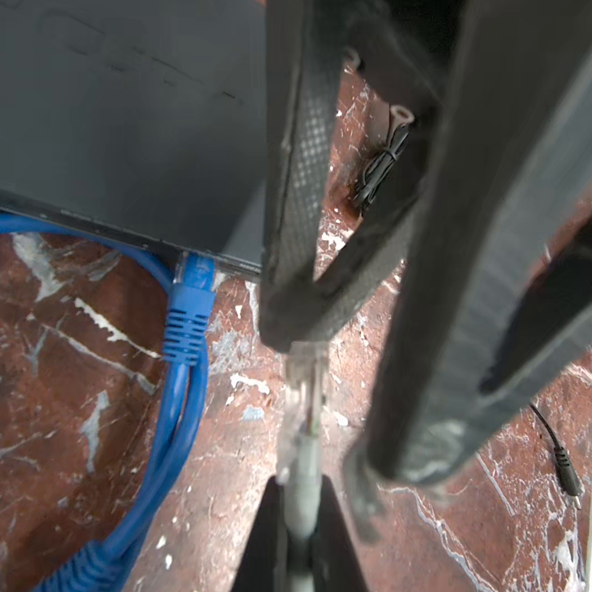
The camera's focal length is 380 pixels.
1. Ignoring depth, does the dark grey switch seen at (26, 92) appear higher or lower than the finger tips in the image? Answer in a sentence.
In the image, the dark grey switch seen at (26, 92) appears higher than the finger tips.
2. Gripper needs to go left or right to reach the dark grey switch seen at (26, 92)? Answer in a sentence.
To line up with the dark grey switch seen at (26, 92), the gripper must shift left.
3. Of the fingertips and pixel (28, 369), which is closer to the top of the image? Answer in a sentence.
Pixel (28, 369) is closer to the top edge than the fingertips.
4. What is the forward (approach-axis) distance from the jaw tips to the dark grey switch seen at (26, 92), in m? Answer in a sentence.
Along where the gripper points, the separation between its tips and the dark grey switch seen at (26, 92) is 0.056 m.
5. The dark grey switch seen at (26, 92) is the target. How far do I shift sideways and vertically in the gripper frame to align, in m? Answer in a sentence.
Aligning the claw with the dark grey switch seen at (26, 92) in the gripper's frame takes 0.075 m left and 0.085 m up.
